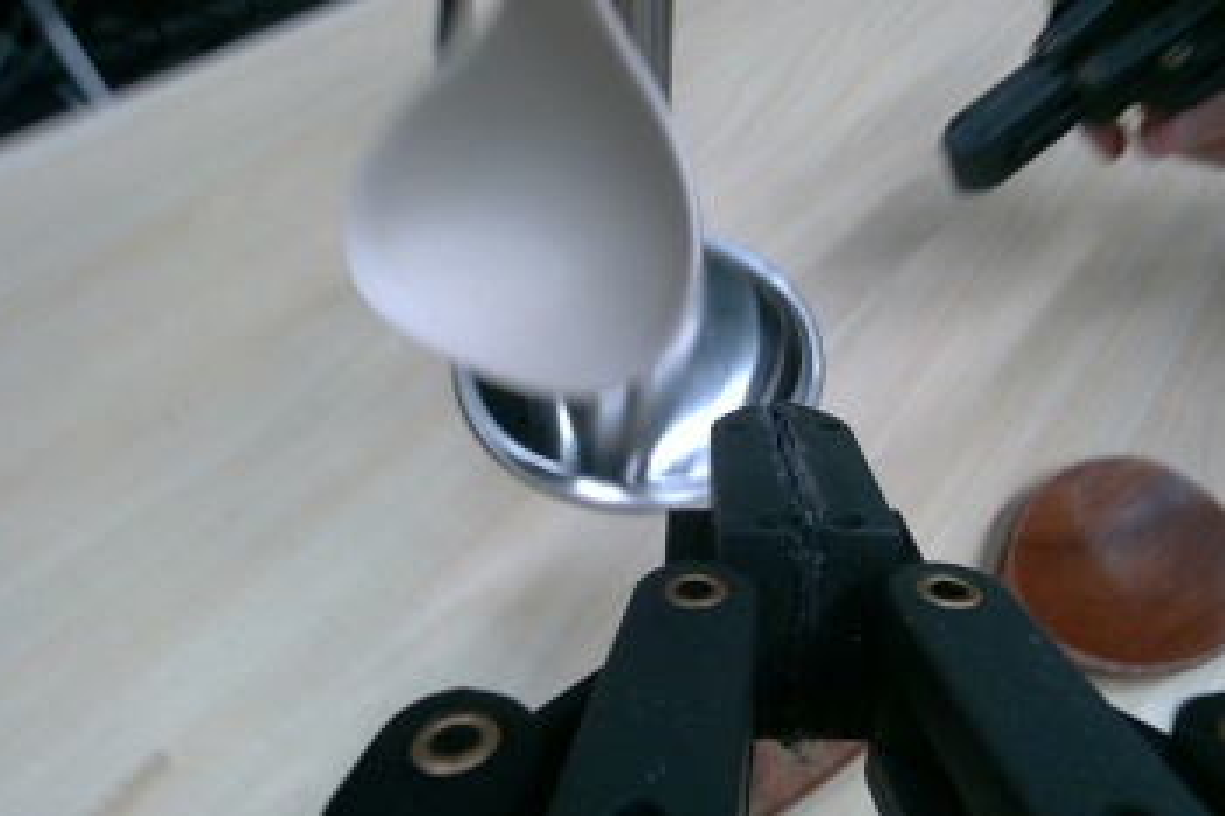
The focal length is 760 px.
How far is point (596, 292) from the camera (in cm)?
17.3
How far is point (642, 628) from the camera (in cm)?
6.6
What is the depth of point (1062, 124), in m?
0.246
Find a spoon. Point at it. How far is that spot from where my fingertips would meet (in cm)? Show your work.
Where the fingertips would meet: pixel (771, 471), depth ≈ 11.4 cm
Spoon: pixel (523, 225), depth ≈ 17.1 cm
Forward = object depth − fingertip depth = 17.1 − 11.4 = 5.7 cm
Right of the fingertips ≈ -5.1 cm
Down from the fingertips ≈ -5.1 cm
Total distance = √(forward² + right² + down²) = √(5.7² + (-5.1)² + (-5.1)²) = 9.2 cm
